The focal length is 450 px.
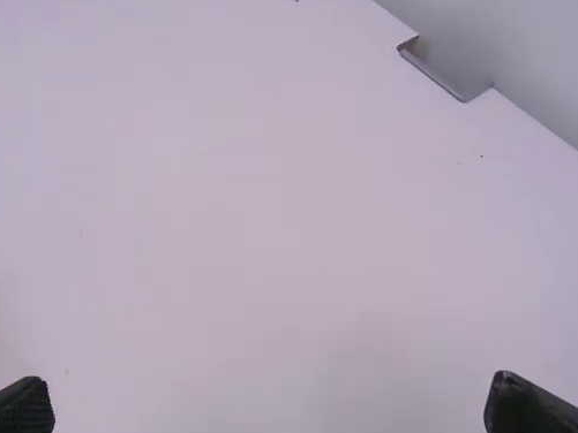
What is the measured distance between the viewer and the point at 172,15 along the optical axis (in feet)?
1.04

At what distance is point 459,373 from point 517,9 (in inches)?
9.47

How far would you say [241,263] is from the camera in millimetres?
219

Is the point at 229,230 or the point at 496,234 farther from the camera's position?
the point at 496,234

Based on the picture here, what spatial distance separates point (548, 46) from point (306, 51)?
0.16 m

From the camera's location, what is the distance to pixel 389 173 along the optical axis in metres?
0.26

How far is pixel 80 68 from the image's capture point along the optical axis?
277 millimetres

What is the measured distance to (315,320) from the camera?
0.684 ft

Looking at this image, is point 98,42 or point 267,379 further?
point 98,42

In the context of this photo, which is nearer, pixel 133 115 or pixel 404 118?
pixel 133 115

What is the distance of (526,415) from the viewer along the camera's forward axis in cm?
8.1

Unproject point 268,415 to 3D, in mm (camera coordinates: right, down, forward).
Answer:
(-9, 82, 183)

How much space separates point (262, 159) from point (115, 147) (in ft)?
0.27

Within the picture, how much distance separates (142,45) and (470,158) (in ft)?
0.72

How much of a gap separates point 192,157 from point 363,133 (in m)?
0.10

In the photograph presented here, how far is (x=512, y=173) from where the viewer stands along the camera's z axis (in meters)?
0.28

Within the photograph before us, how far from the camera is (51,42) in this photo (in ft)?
0.94

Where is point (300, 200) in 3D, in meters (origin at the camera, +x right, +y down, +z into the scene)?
(0.006, -0.008, 0.244)

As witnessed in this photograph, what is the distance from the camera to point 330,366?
198mm

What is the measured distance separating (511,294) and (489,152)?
0.10 metres

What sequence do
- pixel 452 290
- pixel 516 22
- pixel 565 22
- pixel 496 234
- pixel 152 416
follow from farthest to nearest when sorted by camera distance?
pixel 516 22
pixel 565 22
pixel 496 234
pixel 452 290
pixel 152 416

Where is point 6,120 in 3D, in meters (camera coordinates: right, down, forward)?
(-0.160, -0.054, 0.247)

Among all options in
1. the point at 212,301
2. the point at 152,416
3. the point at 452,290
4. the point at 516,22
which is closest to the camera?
the point at 152,416
